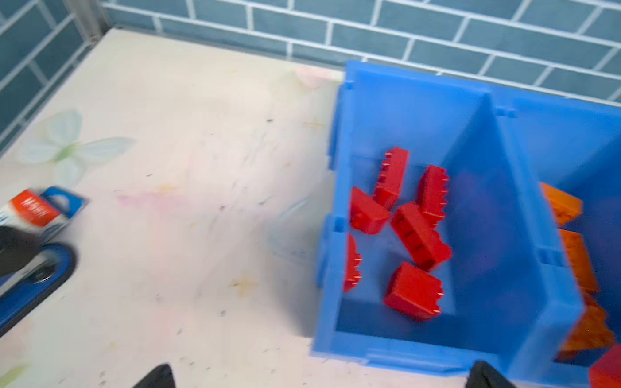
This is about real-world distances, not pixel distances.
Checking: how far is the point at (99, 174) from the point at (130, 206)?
Approximately 57 millimeters

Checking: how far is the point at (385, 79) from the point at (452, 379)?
Approximately 262 millimeters

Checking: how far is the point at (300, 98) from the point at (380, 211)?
Approximately 206 millimeters

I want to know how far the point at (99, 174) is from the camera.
Approximately 335 millimeters

